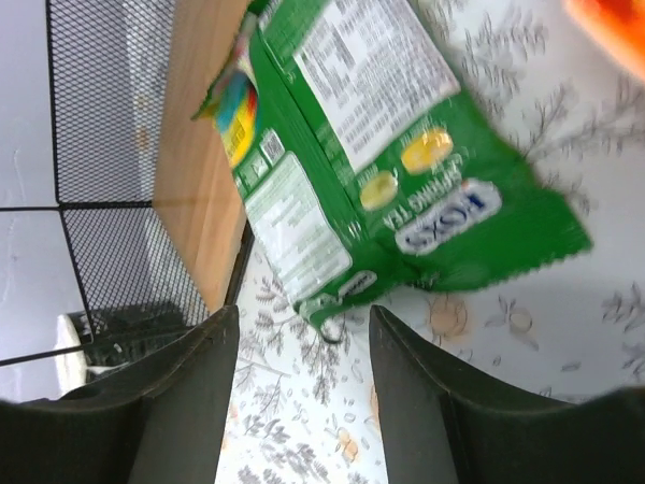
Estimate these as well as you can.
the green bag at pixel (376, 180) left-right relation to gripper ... Right
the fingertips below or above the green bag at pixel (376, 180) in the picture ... Below
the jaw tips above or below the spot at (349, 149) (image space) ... Below
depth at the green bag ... 6.2 in
